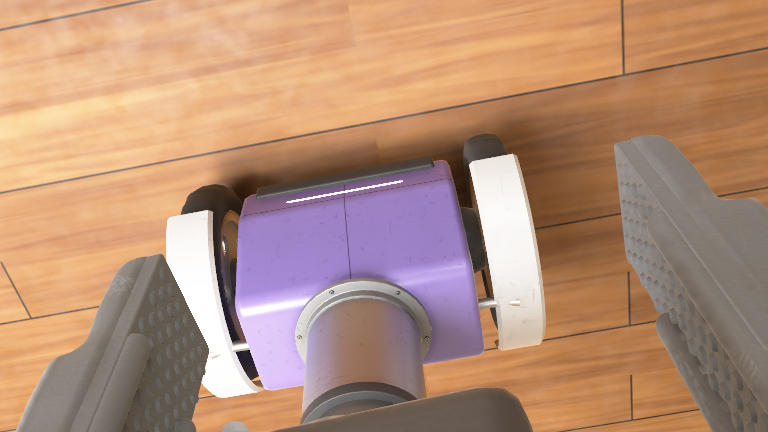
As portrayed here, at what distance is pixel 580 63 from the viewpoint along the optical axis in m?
1.265

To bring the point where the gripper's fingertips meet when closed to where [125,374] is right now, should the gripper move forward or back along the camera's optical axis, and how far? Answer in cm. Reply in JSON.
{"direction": "back", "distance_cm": 3.5}

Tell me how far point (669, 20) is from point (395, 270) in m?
0.645

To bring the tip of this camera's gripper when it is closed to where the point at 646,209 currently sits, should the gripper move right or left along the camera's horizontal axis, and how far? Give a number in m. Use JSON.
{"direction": "right", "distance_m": 0.044}

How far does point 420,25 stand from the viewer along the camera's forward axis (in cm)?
122.2

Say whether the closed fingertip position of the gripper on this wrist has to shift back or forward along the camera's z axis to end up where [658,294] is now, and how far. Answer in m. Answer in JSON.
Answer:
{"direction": "back", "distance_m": 0.021}

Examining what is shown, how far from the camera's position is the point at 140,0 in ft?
3.887

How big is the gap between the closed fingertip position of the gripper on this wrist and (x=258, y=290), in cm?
91.8

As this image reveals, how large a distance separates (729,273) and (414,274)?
0.928m

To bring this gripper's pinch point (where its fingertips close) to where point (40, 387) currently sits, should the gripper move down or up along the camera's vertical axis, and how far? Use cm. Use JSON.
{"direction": "down", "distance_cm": 2.1}

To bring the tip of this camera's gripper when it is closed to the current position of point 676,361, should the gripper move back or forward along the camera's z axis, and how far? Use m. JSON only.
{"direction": "back", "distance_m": 0.032}

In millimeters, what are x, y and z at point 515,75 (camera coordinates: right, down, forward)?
(227, -242, 1271)

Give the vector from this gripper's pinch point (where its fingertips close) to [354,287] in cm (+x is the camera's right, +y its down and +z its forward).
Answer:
(-4.4, 9.1, 86.2)

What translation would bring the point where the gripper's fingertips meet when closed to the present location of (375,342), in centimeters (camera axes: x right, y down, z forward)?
(-1.4, 15.2, 77.5)

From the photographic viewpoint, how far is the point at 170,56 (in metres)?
1.232

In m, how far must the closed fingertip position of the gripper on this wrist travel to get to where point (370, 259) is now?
0.899

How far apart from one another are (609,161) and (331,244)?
583 millimetres

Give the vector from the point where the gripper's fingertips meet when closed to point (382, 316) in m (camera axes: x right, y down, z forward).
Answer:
(-0.005, 0.126, 0.826)

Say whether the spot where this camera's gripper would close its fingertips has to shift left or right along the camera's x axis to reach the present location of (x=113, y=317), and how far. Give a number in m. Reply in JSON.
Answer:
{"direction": "left", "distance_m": 0.053}

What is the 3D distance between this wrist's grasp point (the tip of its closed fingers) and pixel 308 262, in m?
0.921
